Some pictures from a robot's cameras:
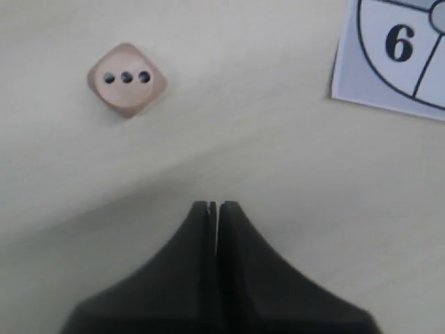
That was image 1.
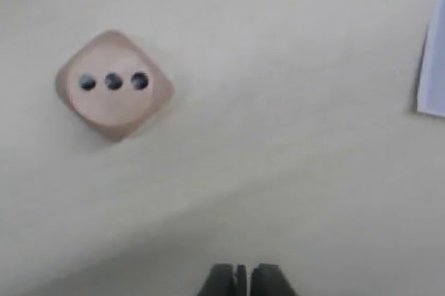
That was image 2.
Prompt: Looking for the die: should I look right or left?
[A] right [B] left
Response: B

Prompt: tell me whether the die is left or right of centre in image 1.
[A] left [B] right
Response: A

